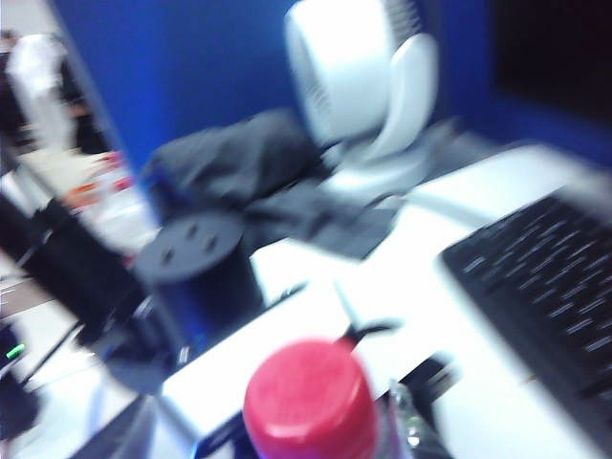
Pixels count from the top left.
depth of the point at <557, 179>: 526 mm.
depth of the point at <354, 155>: 688 mm.
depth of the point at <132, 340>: 310 mm.
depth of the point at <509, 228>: 433 mm.
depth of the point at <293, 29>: 617 mm.
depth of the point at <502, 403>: 320 mm.
